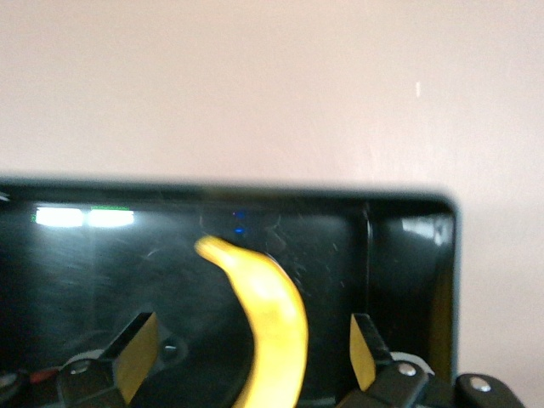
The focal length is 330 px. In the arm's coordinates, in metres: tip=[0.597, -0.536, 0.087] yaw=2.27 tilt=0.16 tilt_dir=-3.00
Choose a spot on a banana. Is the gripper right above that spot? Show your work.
Banana: pixel (272, 323)
Going straight down, the gripper lands at: (252, 303)
Offset right in the picture ≈ 0.013 m
Offset up in the picture ≈ -0.012 m
Picture right, in the arm's axes = (cos(yaw), sin(yaw)) = (cos(2.27), sin(2.27)) = (-0.644, 0.765)
Picture up, in the arm's axes = (-sin(yaw), cos(yaw)) = (-0.765, -0.644)
Move = offset right × picture right + offset up × picture up = 0.013 × (-0.644, 0.765) + (-0.012) × (-0.765, -0.644) = (0.001, 0.018) m
Target = tip + move = (0.597, -0.536) + (0.001, 0.018) = (0.598, -0.518) m
Length of the move = √(0.001² + 0.018²) = 0.018 m
Lined up (within 0.02 m)? 0.018 < 0.02, so yes
